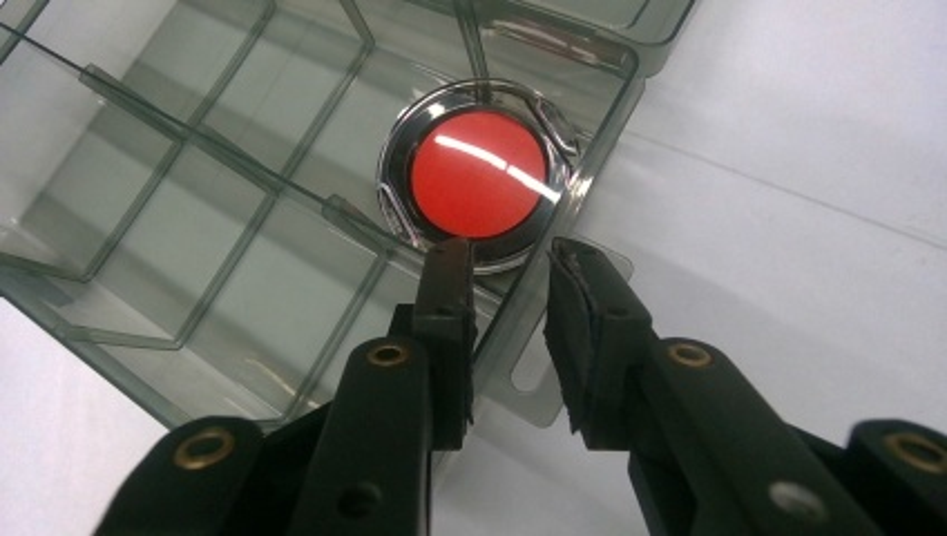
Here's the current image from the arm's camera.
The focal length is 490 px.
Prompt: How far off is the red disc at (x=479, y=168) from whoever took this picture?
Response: 14.2 cm

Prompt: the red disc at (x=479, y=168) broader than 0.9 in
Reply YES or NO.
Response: YES

